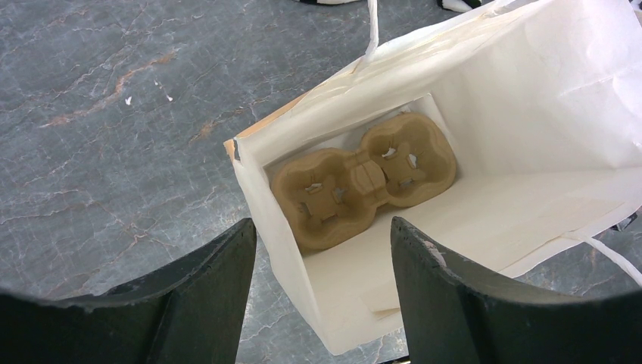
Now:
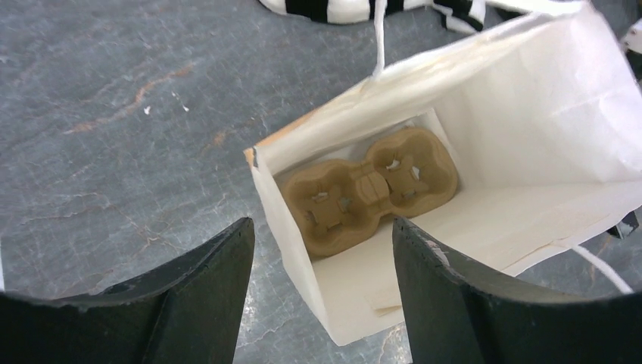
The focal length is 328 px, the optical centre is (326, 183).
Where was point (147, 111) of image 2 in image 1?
[128, 101]
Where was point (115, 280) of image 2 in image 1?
[102, 280]
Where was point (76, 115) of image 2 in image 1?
[52, 108]
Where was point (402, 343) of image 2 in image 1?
[401, 336]
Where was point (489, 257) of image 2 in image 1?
[494, 251]
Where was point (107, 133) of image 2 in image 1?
[86, 126]
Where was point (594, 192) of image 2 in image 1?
[605, 178]
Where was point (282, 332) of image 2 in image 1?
[277, 328]
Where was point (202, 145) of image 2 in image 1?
[188, 137]
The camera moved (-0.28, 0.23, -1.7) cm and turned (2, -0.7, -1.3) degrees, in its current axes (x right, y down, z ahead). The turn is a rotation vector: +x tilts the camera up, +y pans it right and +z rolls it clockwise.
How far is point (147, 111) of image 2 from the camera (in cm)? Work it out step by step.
Match in image 1: (128, 101)
Lens distortion: small
Without the rotation = (128, 101) rotated by (-2, 0.7, 1.3) degrees = (137, 109)
Parallax in x = 137 - 147 = -10 px
Pixels from centre = 137 - 326 = -189 px
Depth = (focal length * move right - pixels from centre * move ahead) / parallax = (328 * (-0.28) - (-189) * (-1.7)) / (-10) = (-91.84 - 321.3) / (-10) = -413.14 / (-10) = 41.3 cm
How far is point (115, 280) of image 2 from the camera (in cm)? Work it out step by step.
Match in image 1: (102, 280)
Lens distortion: small
Without the rotation = (102, 280) rotated by (-2, 0.7, 1.3) degrees = (103, 287)
Parallax in x = 103 - 115 = -12 px
Pixels from centre = 103 - 326 = -223 px
Depth = (focal length * move right - pixels from centre * move ahead) / parallax = (328 * (-0.28) - (-223) * (-1.7)) / (-12) = (-91.84 - 379.1) / (-12) = -470.94 / (-12) = 39.2 cm
